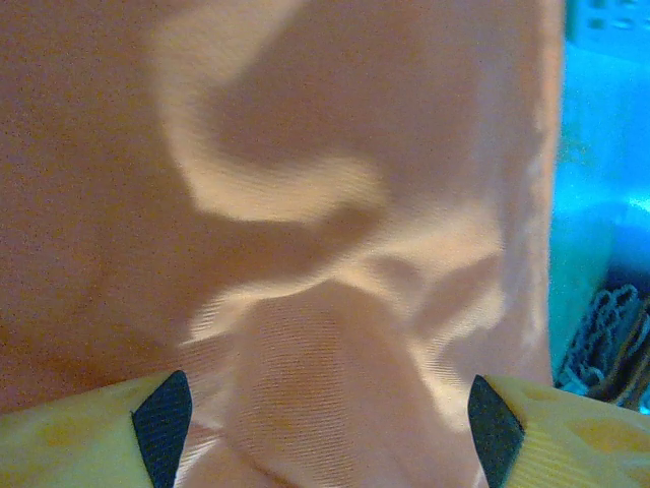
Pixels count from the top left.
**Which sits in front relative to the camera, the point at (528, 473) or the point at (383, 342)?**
The point at (528, 473)

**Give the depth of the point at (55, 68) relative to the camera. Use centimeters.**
~7.3cm

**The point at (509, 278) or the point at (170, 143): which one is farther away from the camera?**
The point at (509, 278)

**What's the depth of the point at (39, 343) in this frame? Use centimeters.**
~8.3cm

